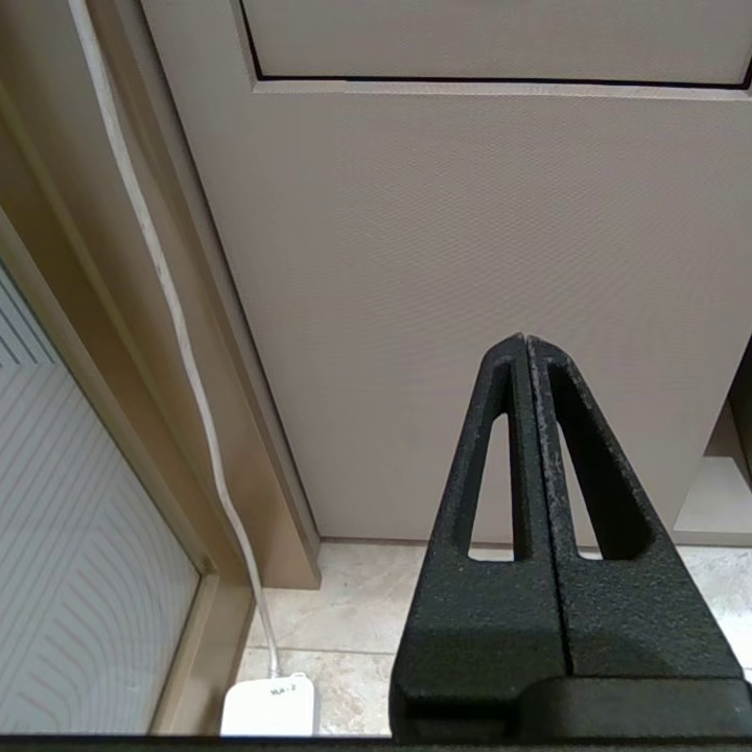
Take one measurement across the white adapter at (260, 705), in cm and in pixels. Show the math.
Actual size ≈ 9.7 cm
Endpoints: (224, 705), (316, 705)
Apparent size = 316 - 224 = 92 px
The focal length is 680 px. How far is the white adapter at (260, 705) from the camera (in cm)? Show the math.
Distance = focal length · actual size / apparent size = 680 · 9.7 / 92 = 71.7 cm
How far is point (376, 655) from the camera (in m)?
0.74
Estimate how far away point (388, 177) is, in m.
0.45
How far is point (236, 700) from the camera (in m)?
0.70
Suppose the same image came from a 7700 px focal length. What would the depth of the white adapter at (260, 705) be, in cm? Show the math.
Distance = focal length · actual size / apparent size = 7700 · 9.7 / 92 = 811.8 cm
